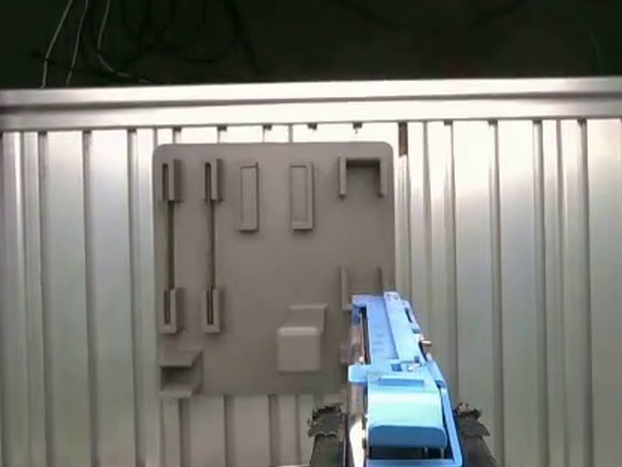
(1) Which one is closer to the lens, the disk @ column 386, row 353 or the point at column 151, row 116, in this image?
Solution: The disk @ column 386, row 353 sits closer.
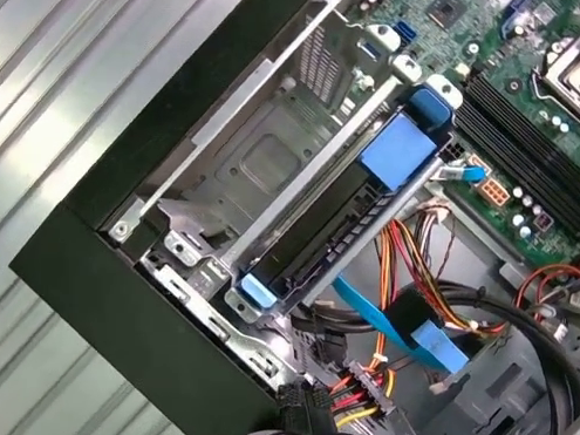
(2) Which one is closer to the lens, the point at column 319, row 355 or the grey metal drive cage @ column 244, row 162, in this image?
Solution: The point at column 319, row 355 sits closer.
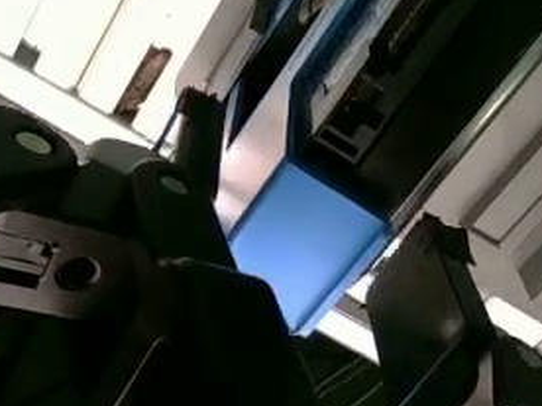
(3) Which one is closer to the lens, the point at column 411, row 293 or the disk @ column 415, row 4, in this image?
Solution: The disk @ column 415, row 4 sits closer.
